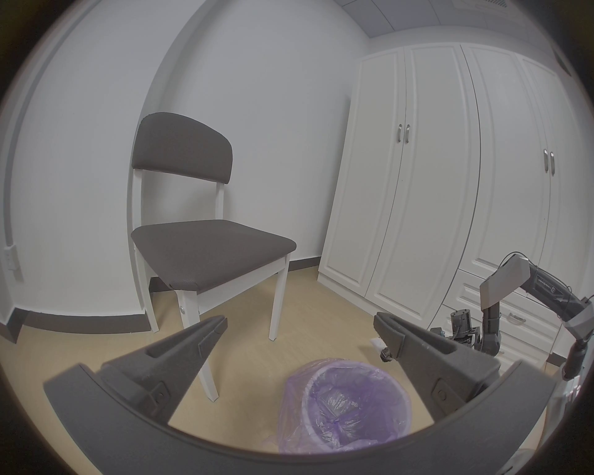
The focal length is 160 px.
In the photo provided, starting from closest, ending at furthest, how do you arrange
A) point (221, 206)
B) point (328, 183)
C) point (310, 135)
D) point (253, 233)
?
point (253, 233), point (221, 206), point (310, 135), point (328, 183)

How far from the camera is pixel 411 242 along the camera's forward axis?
2.257ft

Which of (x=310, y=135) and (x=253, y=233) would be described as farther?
(x=310, y=135)

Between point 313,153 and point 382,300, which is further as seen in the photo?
point 313,153

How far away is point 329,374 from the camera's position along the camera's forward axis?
0.282m

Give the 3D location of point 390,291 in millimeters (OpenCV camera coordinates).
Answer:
(510, 284, 768)

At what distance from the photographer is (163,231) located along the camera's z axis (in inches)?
13.66

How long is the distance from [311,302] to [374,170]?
0.853 m

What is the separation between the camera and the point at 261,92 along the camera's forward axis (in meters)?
0.700

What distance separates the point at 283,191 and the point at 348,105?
1030 millimetres

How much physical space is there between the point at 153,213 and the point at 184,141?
0.396m

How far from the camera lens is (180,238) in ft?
1.063

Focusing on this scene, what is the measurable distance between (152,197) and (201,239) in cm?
51.0

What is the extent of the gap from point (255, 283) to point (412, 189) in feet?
2.684

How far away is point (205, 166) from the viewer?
1.650 feet

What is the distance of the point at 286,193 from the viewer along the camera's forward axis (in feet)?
3.407

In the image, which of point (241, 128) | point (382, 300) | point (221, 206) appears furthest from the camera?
point (382, 300)

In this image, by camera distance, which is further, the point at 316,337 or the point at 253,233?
the point at 316,337

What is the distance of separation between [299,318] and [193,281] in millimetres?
677

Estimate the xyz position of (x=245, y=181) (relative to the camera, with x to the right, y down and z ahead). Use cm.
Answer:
(-28.3, -31.7, 84.0)

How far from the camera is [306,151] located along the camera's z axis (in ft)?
3.358

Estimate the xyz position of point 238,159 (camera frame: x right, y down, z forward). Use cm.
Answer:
(-31.0, -42.2, 77.5)

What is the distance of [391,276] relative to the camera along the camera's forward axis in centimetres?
76.9
